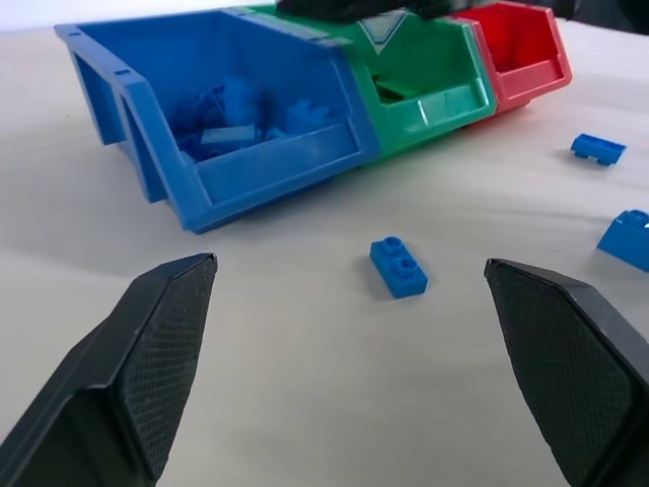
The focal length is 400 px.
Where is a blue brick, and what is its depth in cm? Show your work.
Location: (404, 278)
Edges: (382, 240), (414, 294)
Span in the image = √((414 - 382)² + (294 - 240)²) = 63 px
Actual span ≈ 3.1 cm
Distance = focal length · actual span / span in the image = 400 · 3.1 / 63 = 19.7 cm
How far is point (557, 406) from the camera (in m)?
0.072
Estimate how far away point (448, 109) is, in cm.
27.9
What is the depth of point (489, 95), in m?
0.299
